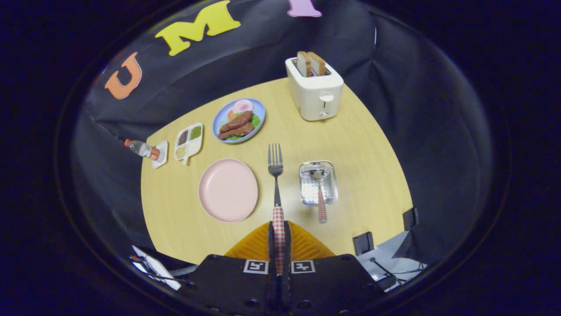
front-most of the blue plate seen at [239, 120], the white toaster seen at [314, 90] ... the white toaster
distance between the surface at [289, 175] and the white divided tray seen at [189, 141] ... 41.5 centimeters
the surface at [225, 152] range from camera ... 44.3 centimeters
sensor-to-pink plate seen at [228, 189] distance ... 38.6 centimeters
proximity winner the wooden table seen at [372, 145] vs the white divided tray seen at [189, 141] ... the wooden table
